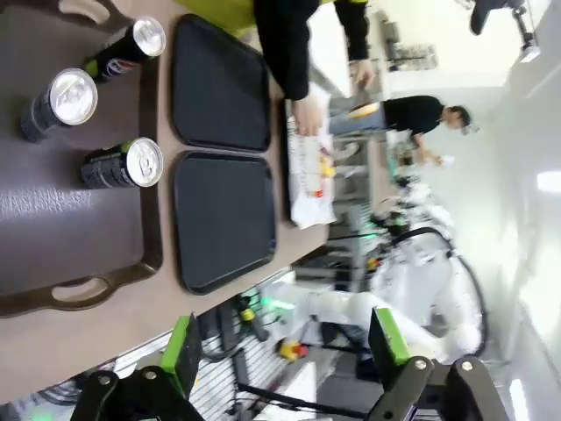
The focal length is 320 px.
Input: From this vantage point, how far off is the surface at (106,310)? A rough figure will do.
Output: Roughly 39 centimeters.
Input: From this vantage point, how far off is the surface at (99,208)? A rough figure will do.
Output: Roughly 38 centimeters.
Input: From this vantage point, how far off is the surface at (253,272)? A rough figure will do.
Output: Roughly 73 centimeters.
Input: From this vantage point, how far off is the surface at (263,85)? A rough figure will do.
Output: Roughly 76 centimeters.
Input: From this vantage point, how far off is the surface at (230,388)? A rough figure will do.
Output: Roughly 89 centimeters.
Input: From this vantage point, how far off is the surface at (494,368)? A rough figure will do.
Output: Roughly 330 centimeters.
